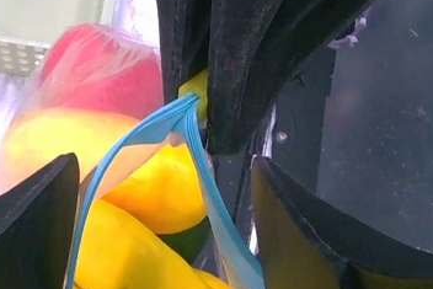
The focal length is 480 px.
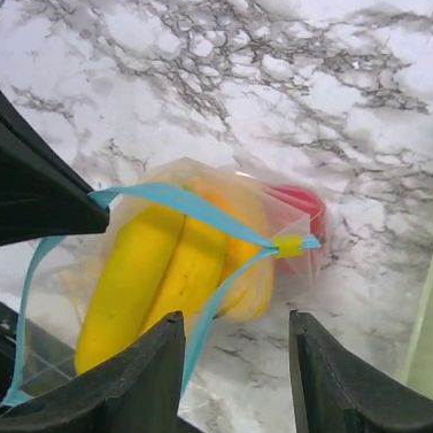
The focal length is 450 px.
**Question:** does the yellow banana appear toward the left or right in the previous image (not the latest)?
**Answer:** left

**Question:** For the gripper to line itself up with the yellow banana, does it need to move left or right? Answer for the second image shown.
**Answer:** left

